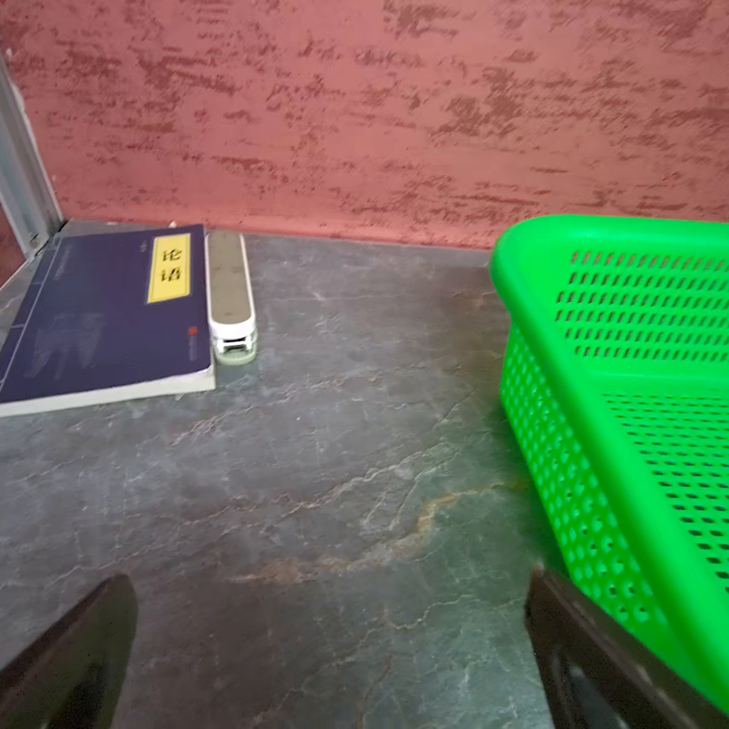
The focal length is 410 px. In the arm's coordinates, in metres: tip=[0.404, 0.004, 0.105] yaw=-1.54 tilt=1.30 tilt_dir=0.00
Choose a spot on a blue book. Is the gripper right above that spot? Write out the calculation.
Blue book: pixel (107, 316)
Where the gripper would land: (313, 694)
Error right in the picture ~ -0.152 m
Error up in the picture ~ 0.200 m
Picture right, in the arm's axes = (cos(yaw), sin(yaw)) = (cos(-1.54), sin(-1.54)) = (0.031, -1.000)
Picture up, in the arm's axes = (-sin(yaw), cos(yaw)) = (1.000, 0.031)
Move = error right * picture right + error up * picture up = -0.152 * (0.031, -1.000) + 0.200 * (1.000, 0.031) = (0.195, 0.158) m
Target = tip + move = (0.404, 0.004) + (0.195, 0.158) = (0.599, 0.162) m
Length of the move = sqrt(0.195**2 + 0.158**2) = 0.251 m
Lined up (within 0.02 m)? 0.251 >= 0.02, so no
